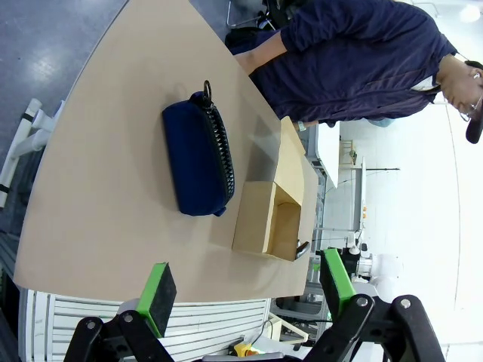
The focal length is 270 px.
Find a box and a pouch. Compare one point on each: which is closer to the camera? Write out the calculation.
Box: pixel (268, 219), depth ≈ 65.0 cm
Pouch: pixel (198, 157), depth ≈ 46.0 cm
Compare the depths: 46.0 < 65.0
Answer: pouch
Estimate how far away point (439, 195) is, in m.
3.570
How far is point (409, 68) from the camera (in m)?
0.682
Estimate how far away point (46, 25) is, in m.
0.907
